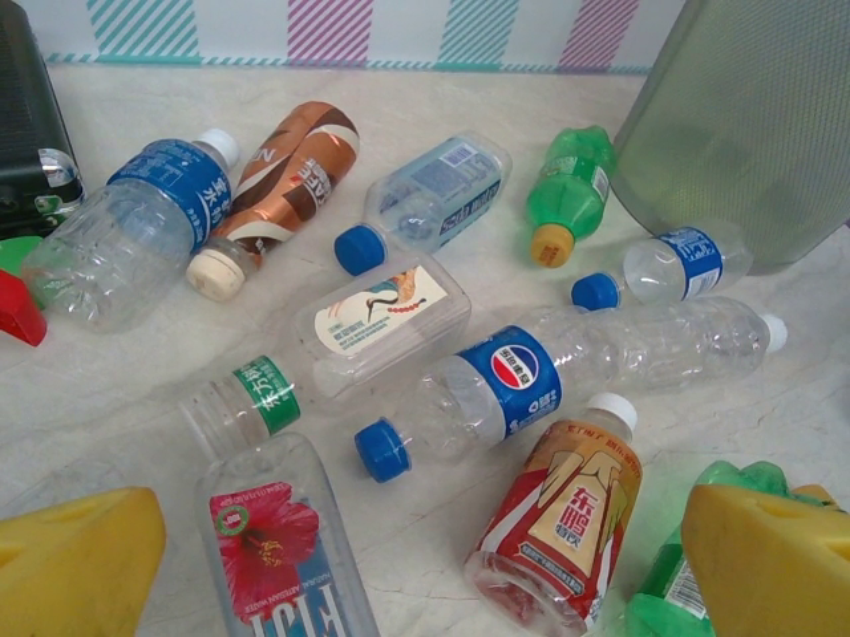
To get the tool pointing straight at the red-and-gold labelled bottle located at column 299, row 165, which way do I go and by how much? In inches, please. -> 3.1 inches to the left, 0.5 inches up
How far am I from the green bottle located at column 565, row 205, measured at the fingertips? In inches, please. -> 13.5 inches
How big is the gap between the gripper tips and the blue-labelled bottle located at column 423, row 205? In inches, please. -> 11.2 inches
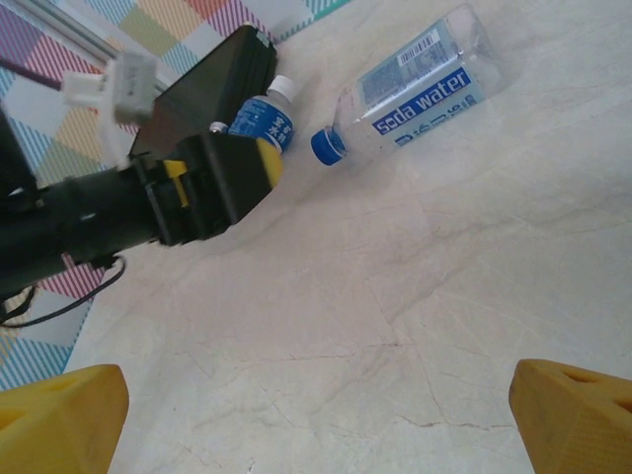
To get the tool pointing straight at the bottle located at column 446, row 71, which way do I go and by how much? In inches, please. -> 3.6 inches to the right, 2.3 inches up
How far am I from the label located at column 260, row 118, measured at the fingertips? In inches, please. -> 14.5 inches
